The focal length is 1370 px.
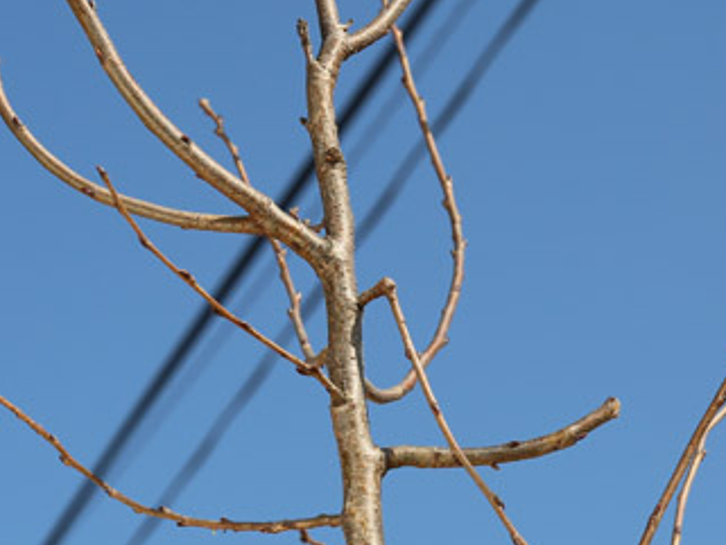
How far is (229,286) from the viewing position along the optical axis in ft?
9.70

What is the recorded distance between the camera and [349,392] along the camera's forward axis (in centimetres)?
159

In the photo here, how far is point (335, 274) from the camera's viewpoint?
65.5 inches

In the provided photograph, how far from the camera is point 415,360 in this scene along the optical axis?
1.32 meters

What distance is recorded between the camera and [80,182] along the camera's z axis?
1685 mm

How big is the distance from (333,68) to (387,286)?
42 centimetres

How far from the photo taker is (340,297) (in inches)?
65.0

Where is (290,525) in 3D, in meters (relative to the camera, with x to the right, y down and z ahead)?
(-0.08, 0.29, 1.57)

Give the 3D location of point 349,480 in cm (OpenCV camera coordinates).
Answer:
(-2, 23, 155)

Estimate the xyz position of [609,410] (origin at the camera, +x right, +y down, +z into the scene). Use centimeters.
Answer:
(28, 16, 157)

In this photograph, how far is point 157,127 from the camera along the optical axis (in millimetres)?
1624

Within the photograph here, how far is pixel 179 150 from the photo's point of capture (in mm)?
1619

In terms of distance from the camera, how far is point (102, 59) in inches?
63.5

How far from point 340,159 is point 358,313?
213 mm

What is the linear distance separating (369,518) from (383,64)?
1.35 m
